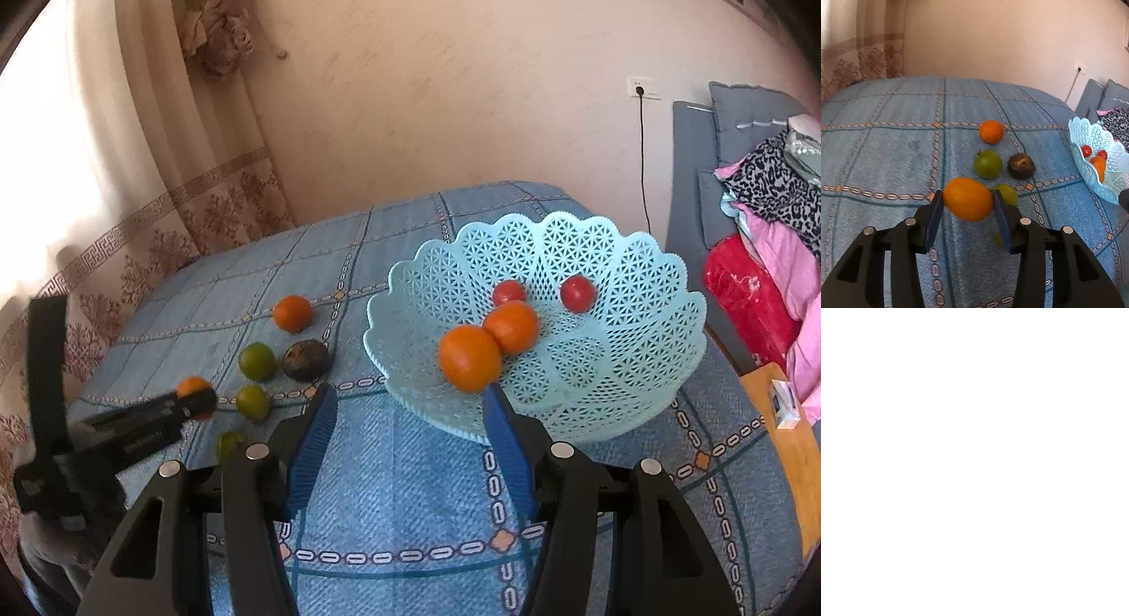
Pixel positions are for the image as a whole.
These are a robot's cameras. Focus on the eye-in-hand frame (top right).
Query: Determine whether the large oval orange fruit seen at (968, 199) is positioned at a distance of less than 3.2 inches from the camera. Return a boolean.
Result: False
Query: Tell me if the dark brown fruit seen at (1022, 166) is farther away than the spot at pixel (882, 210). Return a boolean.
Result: True
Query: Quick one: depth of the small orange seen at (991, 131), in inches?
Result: 8.4 inches
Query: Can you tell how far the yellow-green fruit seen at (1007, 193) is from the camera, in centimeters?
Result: 14.8 centimeters
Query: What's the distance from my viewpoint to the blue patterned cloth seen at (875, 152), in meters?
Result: 0.172 meters
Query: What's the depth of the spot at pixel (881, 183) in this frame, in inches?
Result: 5.8 inches
